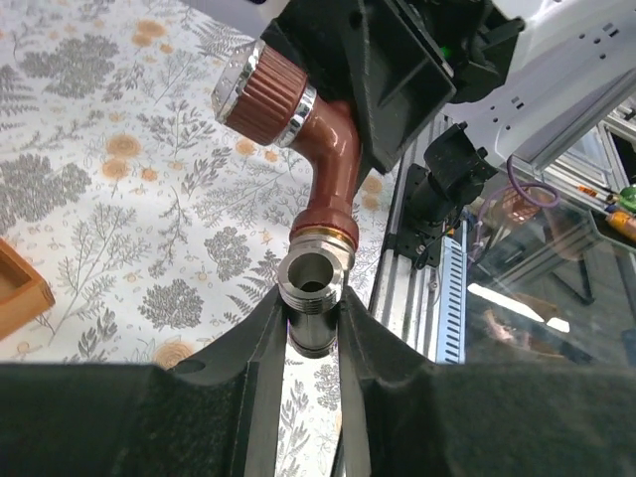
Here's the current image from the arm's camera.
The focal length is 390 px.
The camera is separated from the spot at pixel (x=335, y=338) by 92mm.
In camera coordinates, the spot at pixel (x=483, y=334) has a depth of 523mm.
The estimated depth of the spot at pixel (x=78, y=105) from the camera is 500mm.
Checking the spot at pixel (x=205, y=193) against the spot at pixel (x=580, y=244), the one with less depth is the spot at pixel (x=205, y=193).
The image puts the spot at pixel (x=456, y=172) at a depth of 496mm.
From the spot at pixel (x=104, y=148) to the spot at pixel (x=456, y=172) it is 445mm.
